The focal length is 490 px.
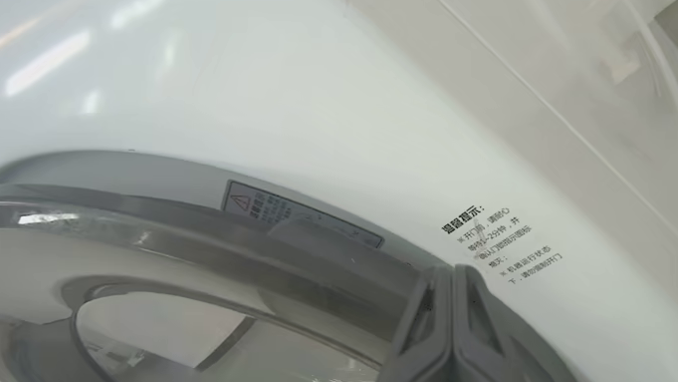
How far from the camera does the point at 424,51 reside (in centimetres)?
13.6

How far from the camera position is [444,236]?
0.160m

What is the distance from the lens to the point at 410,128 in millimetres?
140

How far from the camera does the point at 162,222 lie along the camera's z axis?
16.6cm

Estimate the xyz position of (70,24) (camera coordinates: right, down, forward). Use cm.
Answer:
(-7.7, -4.8, 15.9)

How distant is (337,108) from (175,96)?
0.172 ft

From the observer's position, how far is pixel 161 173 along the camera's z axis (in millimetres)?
173

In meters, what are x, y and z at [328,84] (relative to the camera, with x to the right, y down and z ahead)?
(-0.002, -0.030, 0.140)

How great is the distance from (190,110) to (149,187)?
0.031 metres

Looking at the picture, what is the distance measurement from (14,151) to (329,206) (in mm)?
127

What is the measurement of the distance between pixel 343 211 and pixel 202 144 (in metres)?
0.050

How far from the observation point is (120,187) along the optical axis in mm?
178

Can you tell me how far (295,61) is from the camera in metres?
0.139

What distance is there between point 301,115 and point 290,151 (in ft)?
0.050

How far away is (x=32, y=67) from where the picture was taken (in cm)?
17.7

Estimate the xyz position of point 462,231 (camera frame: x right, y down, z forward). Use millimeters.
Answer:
(41, 14, 158)

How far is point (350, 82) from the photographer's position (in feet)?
0.451
